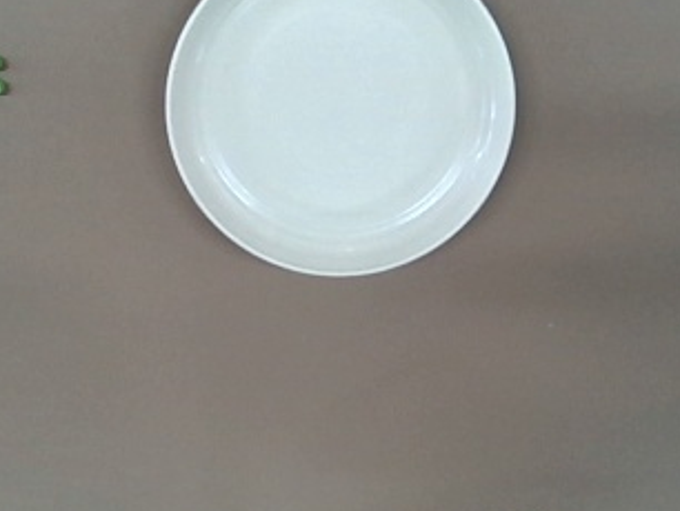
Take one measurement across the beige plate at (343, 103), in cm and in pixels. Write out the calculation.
Actual size ≈ 19.9 cm
Edges: (165, 104), (514, 104)
Apparent size = 514 − 165 = 349 px
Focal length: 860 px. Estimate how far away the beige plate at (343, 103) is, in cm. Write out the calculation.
Depth = focal length × actual size ÷ apparent size = 860 × 19.9 ÷ 349 = 49.0 cm
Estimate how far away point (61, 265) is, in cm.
55.2
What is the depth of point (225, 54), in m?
0.497
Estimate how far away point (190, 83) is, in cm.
49.6
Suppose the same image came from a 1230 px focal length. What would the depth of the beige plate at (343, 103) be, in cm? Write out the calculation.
Depth = focal length × actual size ÷ apparent size = 1230 × 19.9 ÷ 349 = 70.1 cm
